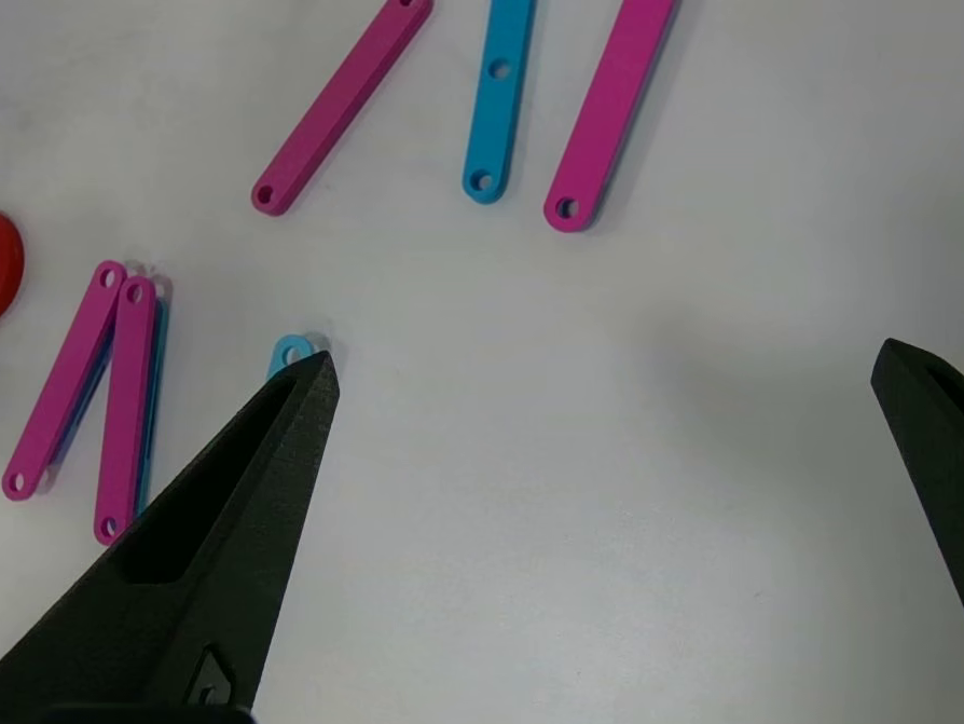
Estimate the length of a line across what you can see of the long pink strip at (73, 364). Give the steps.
Real size ≈ 13.1 cm
Edge pixels: (13, 500), (119, 264)
Size in pixels = sqrt((119 - 13)^2 + (500 - 264)^2) = 259 px
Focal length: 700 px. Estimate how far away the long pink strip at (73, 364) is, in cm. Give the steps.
Depth = focal length * real size / size in pixels = 700 * 13.1 / 259 = 35.4 cm
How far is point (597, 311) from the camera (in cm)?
28.6
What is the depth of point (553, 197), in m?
0.28
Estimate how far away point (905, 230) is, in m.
0.26
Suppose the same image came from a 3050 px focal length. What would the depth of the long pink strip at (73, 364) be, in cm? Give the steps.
Depth = focal length * real size / size in pixels = 3050 * 13.1 / 259 = 154.3 cm
